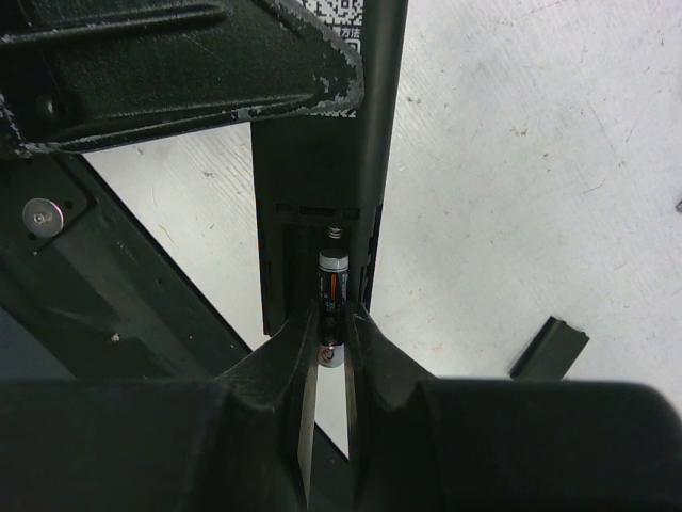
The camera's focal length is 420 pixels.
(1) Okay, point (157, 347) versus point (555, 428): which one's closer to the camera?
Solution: Point (555, 428)
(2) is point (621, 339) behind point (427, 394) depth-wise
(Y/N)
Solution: Y
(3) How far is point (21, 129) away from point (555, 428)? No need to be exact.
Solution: Approx. 4 in
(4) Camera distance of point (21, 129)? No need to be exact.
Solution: Approx. 4 in
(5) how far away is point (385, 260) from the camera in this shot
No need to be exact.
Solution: Approx. 13 in
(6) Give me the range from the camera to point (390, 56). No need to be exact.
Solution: Approx. 4 in
